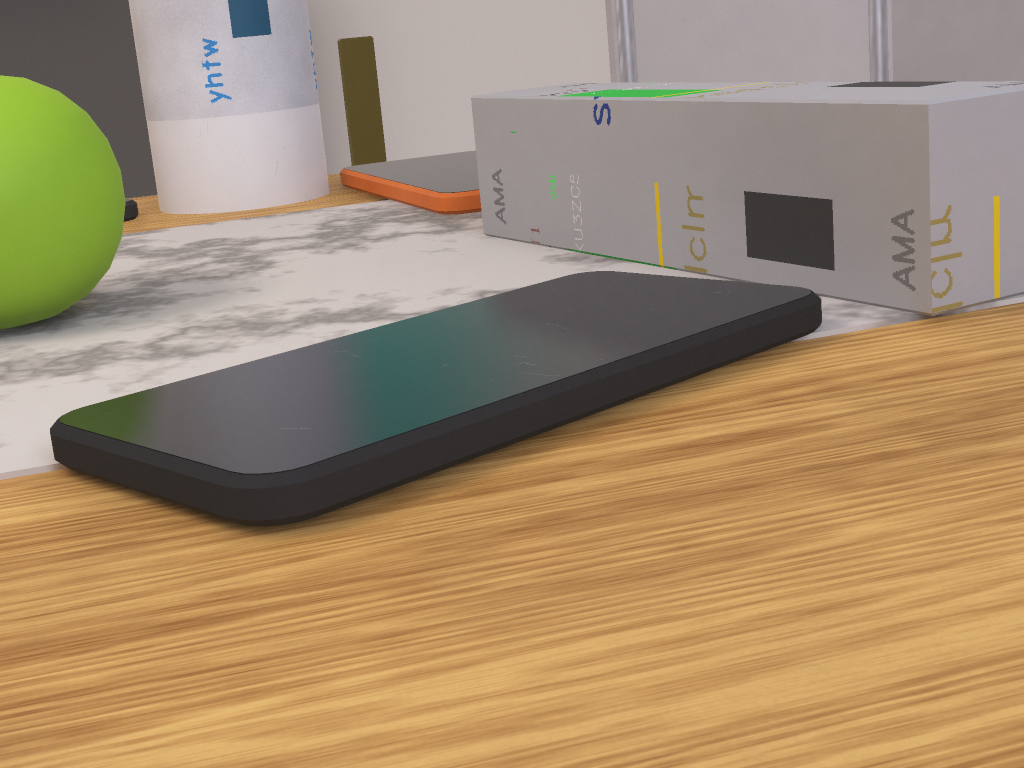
**Question:** For the box at pixel (771,182) and the phone at pixel (421,392), whose distance to the camera is larger?
**Answer:** the box

**Question:** Tell me the distance between the camera and the spot at (687,374).
**Answer:** 27.8 cm

**Question:** Give me the range from the camera to the spot at (680,293).
**Answer:** 32.1 cm

**Question:** Calculate the distance from the box at pixel (771,182) to the spot at (288,70).
**Answer:** 32.6 cm

